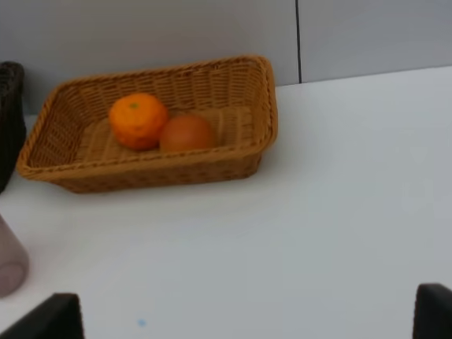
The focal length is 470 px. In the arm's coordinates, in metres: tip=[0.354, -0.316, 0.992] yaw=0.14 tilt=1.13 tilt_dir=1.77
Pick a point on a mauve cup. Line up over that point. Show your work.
Mauve cup: at (4, 257)
Where the gripper would land: below the image
Offset right in the image: about -0.255 m
Offset up in the image: about 0.207 m
Image right, in the arm's axes = (cos(yaw), sin(yaw)) = (cos(0.14), sin(0.14)) = (0.990, 0.140)
Image up, in the arm's axes = (-sin(yaw), cos(yaw)) = (-0.140, 0.990)
Move = offset right * image right + offset up * image up = -0.255 * (0.990, 0.140) + 0.207 * (-0.140, 0.990) = (-0.281, 0.169) m
Target = tip + move = (0.354, -0.316) + (-0.281, 0.169) = (0.073, -0.147) m
Distance to move = sqrt((-0.281)^2 + 0.169^2) = 0.328 m
Lined up before moving (within 0.02 m)? 0.328 >= 0.02, so no
